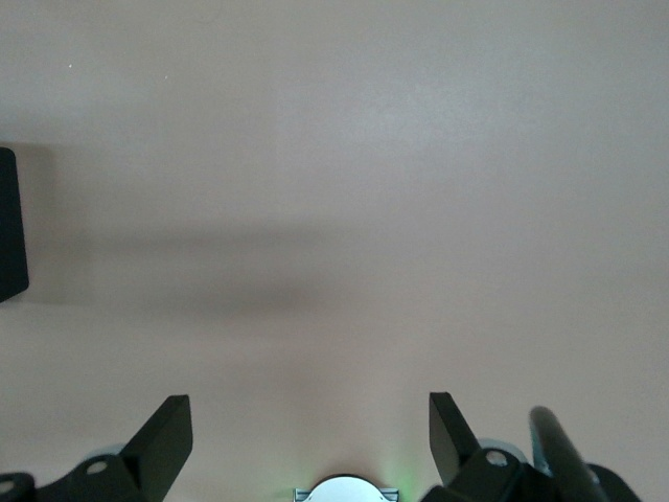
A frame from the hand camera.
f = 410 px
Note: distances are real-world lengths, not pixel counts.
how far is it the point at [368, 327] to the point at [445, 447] Around 53.0 centimeters, point to point.
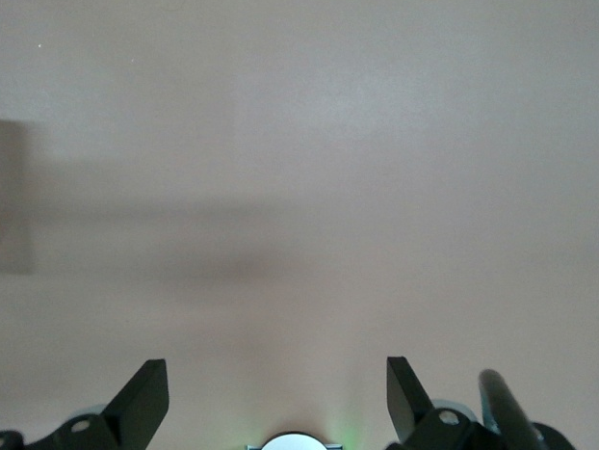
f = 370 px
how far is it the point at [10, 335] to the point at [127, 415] Around 73.1 centimeters, point to point.
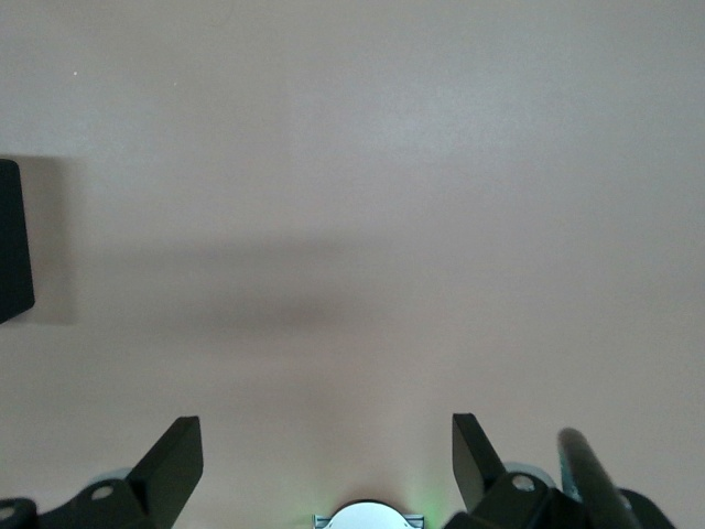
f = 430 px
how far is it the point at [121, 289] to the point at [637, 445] Around 84.5 centimeters, point to point.
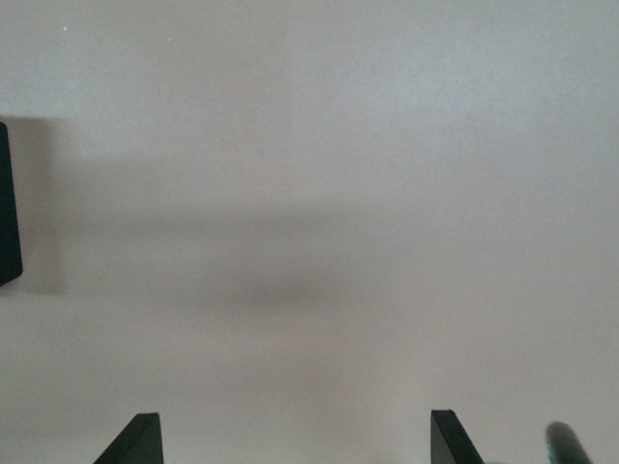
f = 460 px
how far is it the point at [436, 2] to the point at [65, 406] Around 79.7 centimeters, point to point.
